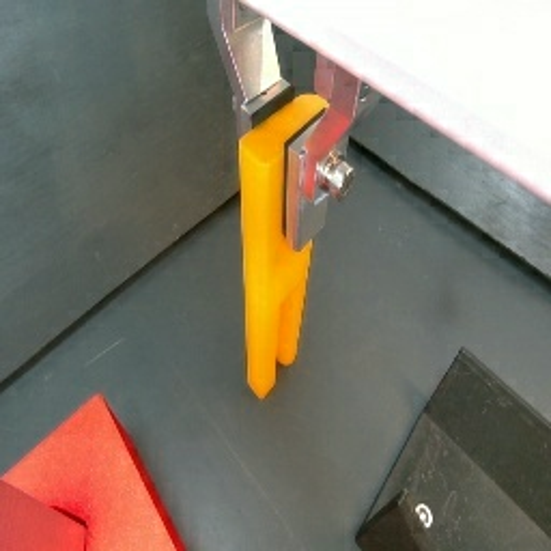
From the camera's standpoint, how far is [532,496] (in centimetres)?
19.2

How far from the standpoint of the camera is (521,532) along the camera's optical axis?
0.620 ft

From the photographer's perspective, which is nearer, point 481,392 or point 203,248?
point 481,392

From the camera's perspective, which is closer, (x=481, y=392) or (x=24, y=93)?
(x=481, y=392)

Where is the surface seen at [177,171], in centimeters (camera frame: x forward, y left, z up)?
(28.2, 7.7, 6.6)

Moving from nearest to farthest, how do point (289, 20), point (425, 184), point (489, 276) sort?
point (289, 20) < point (489, 276) < point (425, 184)

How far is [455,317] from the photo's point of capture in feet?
0.865

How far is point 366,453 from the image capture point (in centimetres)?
21.4

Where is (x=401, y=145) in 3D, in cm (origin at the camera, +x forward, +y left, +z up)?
(33.0, -13.1, 9.6)

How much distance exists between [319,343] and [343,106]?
6.54 inches

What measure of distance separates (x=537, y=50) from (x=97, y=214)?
26.0cm

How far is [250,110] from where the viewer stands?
129 mm

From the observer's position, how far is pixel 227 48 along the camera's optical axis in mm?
117

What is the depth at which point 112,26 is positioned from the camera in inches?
9.90

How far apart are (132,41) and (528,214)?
33.9 centimetres

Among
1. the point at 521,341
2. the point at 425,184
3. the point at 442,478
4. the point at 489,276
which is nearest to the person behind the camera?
the point at 442,478

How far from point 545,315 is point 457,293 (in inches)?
2.69

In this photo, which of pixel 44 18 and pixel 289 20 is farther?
pixel 44 18

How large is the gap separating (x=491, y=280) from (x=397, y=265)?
7.9cm

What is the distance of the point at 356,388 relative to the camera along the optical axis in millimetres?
234

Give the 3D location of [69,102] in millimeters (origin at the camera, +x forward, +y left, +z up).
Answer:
(238, 142, 93)

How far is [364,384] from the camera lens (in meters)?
0.236

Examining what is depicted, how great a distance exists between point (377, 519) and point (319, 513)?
5.0 centimetres
